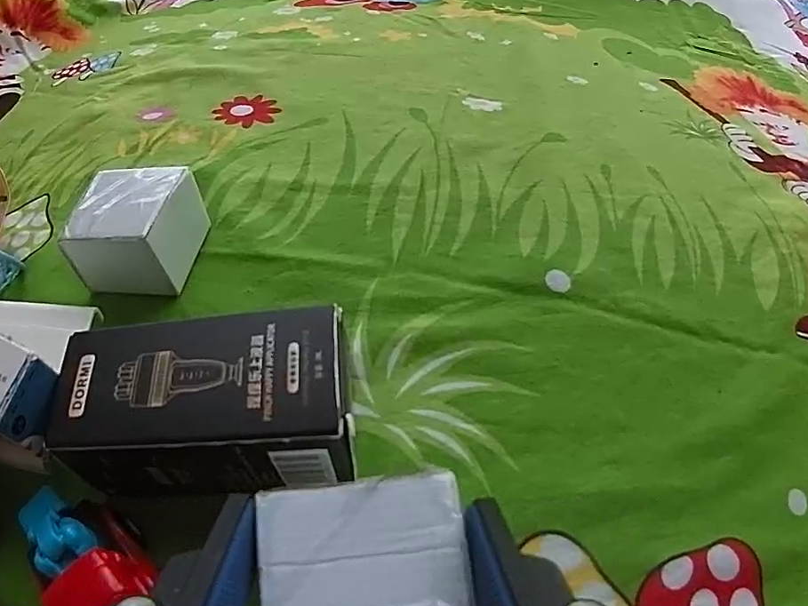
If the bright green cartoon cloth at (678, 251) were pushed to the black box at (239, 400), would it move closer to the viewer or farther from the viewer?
closer
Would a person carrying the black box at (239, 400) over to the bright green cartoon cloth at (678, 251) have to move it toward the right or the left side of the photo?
right
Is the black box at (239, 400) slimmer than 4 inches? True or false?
true
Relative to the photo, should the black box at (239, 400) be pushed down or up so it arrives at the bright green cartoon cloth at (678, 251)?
up
